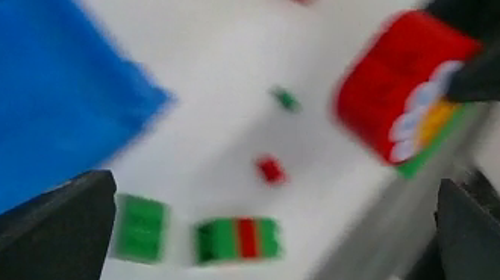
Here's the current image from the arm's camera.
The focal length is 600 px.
1. Would a leftward sideways sweep of the gripper, in the camera's view, be the direction that could clip the green brick at (141,215)?
Yes.
2. If the gripper must move toward the green brick at (141,215), should it shift left or right in this view?
Left.
